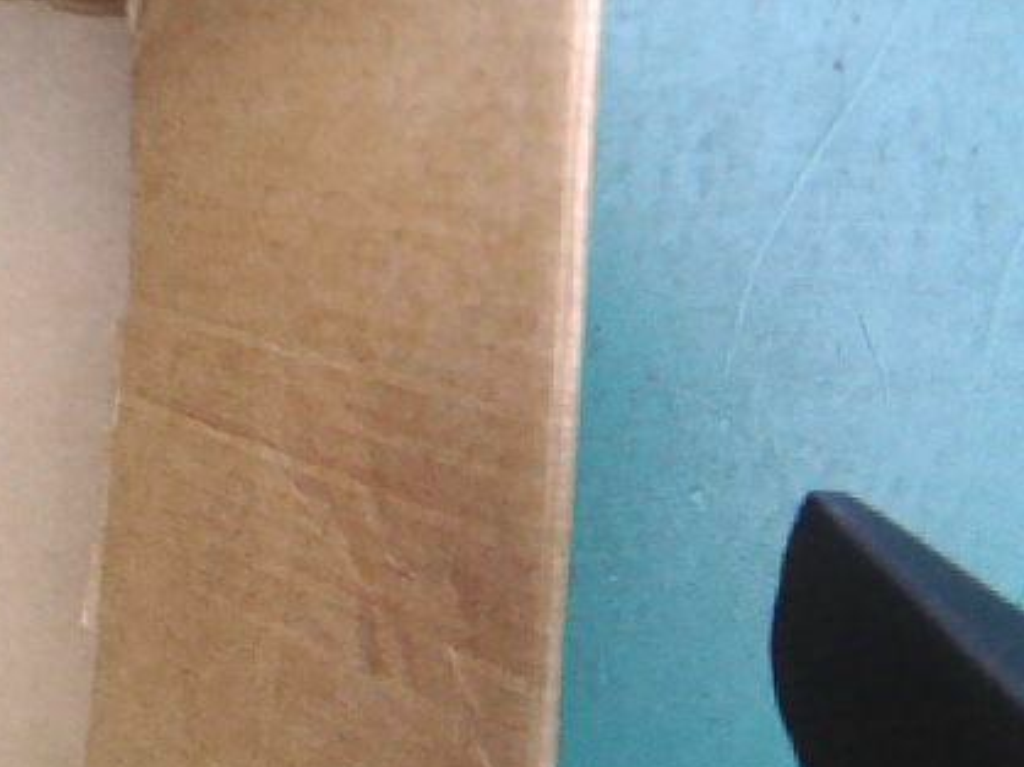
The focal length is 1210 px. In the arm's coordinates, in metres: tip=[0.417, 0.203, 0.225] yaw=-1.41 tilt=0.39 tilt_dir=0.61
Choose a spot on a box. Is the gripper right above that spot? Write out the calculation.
Box: at (211, 371)
Spot straight below the gripper: (418, 490)
Gap right in the image ≈ -0.038 m
Gap up in the image ≈ 0.010 m
Image right, in the arm's axes = (cos(yaw), sin(yaw)) = (cos(-1.41), sin(-1.41)) = (0.160, -0.987)
Image up, in the arm's axes = (-sin(yaw), cos(yaw)) = (0.987, 0.160)
Move = gap right × image right + gap up × image up = -0.038 × (0.160, -0.987) + 0.010 × (0.987, 0.160) = (0.004, 0.039) m
Goal = tip + move = (0.417, 0.203) + (0.004, 0.039) = (0.421, 0.242) m
Length of the move = √(0.004² + 0.039²) = 0.039 m
Lined up (within 0.02 m)? 0.039 ≥ 0.02, so no
